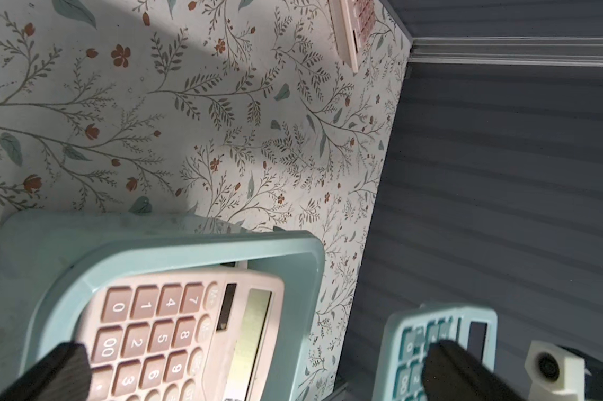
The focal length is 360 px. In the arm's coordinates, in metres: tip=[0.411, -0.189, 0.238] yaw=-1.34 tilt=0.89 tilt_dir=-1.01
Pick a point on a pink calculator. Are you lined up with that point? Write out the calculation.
Pink calculator: at (185, 345)
Where the gripper would land if lowered vertically: (108, 263)
Offset right in the picture ≈ 0.059 m
Offset up in the picture ≈ -0.088 m
Picture right, in the arm's axes = (cos(yaw), sin(yaw)) = (cos(-1.34), sin(-1.34)) = (0.229, -0.973)
Picture up, in the arm's axes = (-sin(yaw), cos(yaw)) = (0.973, 0.229)
Move = offset right × picture right + offset up × picture up = 0.059 × (0.229, -0.973) + (-0.088) × (0.973, 0.229) = (-0.072, -0.078) m
Target = tip + move = (0.411, -0.189) + (-0.072, -0.078) = (0.339, -0.267) m
Distance to move = √((-0.072)² + (-0.078)²) = 0.106 m
Lined up (within 0.02 m)? 0.106 ≥ 0.02, so no
